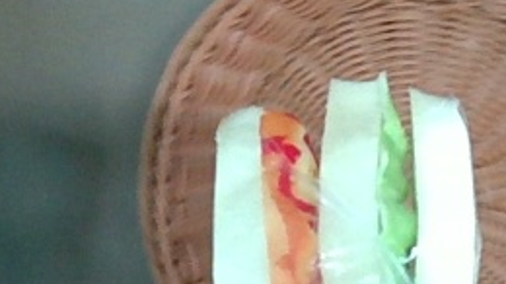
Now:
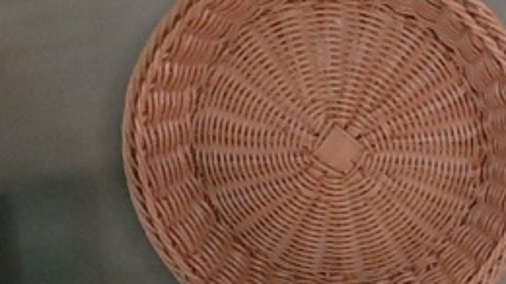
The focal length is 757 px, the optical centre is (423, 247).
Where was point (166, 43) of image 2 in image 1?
[241, 6]
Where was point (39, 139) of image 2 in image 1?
[53, 82]
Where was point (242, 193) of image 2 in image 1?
hidden
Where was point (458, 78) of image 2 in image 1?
out of view
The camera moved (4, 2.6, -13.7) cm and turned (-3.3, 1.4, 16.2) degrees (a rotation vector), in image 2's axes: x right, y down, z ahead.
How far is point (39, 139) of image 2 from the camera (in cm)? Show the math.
Same point in image 1: (53, 82)
Lens distortion: small
Corrected for the turn = (53, 82) rotated by (3.3, -1.4, -16.2) degrees = (-12, 150)
Parallax in x = -12 - 39 = -51 px
Pixels from centre = -12 - 423 = -435 px
Depth = (focal length · move right - pixels from centre · move ahead) / parallax = (757 · 4 - (-435) · (-13.7)) / (-51) = (3028 - 5959.5) / (-51) = -2931.5 / (-51) = 57.5 cm
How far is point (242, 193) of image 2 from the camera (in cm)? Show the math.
Same point in image 1: hidden, so can't triangulate
Depth ≈ 57.5 cm
